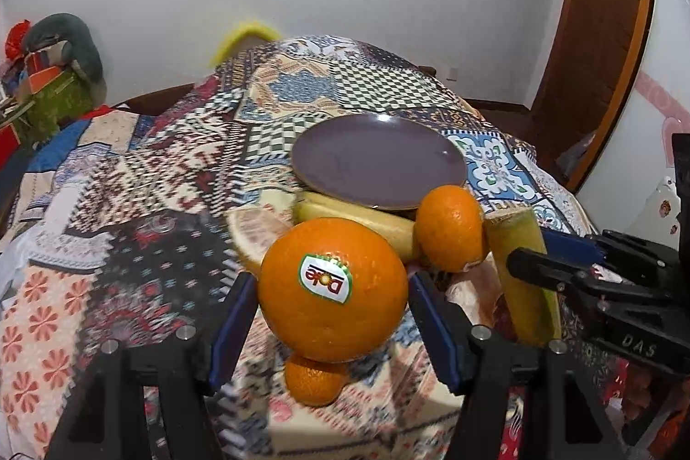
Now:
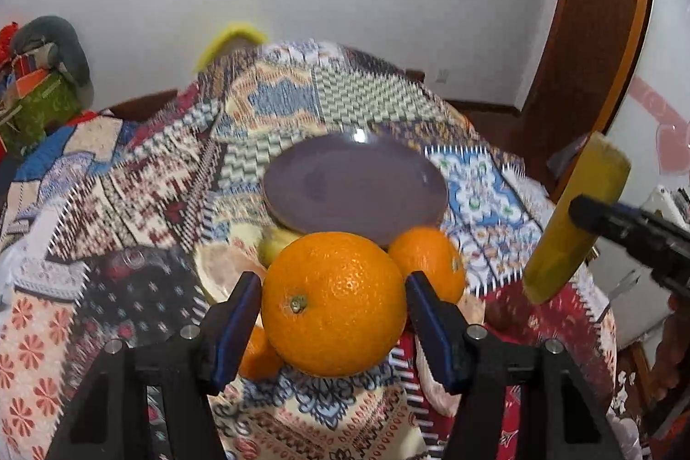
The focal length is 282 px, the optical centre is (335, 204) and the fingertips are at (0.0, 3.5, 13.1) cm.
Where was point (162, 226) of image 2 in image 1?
[191, 193]
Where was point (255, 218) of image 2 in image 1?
[285, 186]
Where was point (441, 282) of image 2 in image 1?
[471, 230]
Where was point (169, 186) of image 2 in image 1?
[198, 158]
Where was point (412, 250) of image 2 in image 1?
[441, 206]
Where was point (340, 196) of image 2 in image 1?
[365, 168]
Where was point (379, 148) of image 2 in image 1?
[399, 127]
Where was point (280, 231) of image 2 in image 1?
[312, 195]
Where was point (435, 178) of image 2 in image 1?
[455, 152]
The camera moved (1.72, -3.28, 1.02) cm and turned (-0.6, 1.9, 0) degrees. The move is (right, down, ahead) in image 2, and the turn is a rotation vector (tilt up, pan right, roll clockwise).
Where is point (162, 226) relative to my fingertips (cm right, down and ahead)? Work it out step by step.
Match in image 1: (191, 193)
Lens distortion: too large to triangulate
Depth by eye ≈ 22.2 cm
Right of the camera ≈ -15.8 cm
Down from the camera ≈ 2.0 cm
Offset = (right, down, depth) - fingertips = (-15.8, 2.0, 22.2) - (0.0, 3.5, 13.1) = (-15.8, -1.5, 9.1) cm
Would the fingertips close on that exact spot? no
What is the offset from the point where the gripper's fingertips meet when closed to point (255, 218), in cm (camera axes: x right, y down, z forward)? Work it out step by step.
Match in image 1: (285, 186)
Lens distortion: small
With the camera's turn undone = (285, 186) rotated by (0.6, -1.9, 0) degrees = (275, 183)
Disparity in y = 183 - 218 = -35 px
Pixels from centre = 183 - 204 = -21 px
Depth = (focal length · move down - pixels from centre · move ahead) / disparity = (282 · (-3.28) - (-21) · 1.02) / (-35) = (-924.96 - (-21.42)) / (-35) = -903.54 / (-35) = 25.8 cm
Right of the camera ≈ -7.5 cm
Down from the camera ≈ 1.2 cm
Offset = (right, down, depth) - fingertips = (-7.5, 1.2, 25.8) - (0.0, 3.5, 13.1) = (-7.5, -2.3, 12.7) cm
Would the fingertips close on that exact spot? no
